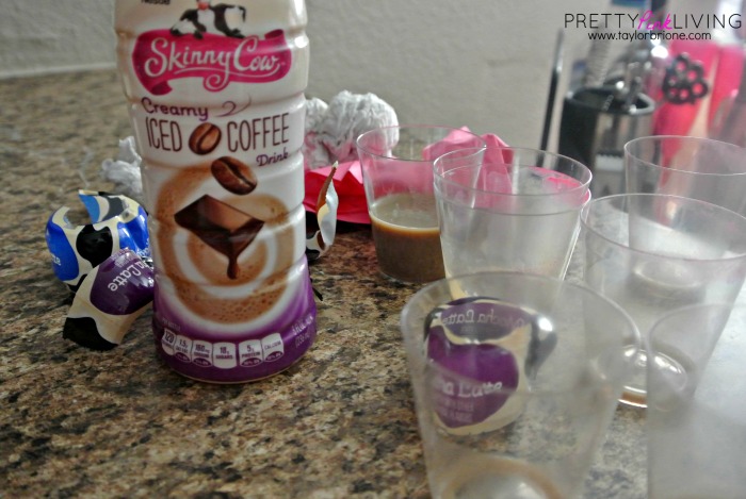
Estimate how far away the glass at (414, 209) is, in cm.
30.3
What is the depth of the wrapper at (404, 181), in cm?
37.4
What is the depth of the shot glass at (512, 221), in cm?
25.5
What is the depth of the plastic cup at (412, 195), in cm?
30.3
